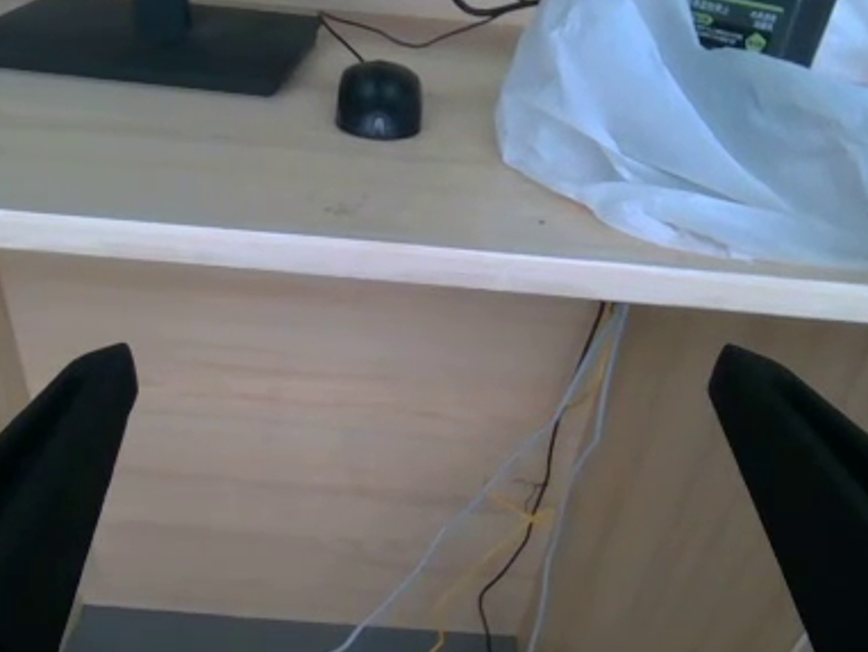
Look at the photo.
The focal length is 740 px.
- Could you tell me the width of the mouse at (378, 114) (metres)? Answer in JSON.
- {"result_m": 0.045}
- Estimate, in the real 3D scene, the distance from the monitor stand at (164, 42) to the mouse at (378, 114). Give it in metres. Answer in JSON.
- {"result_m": 0.194}
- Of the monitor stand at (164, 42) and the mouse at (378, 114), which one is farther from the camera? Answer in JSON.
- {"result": "monitor stand"}
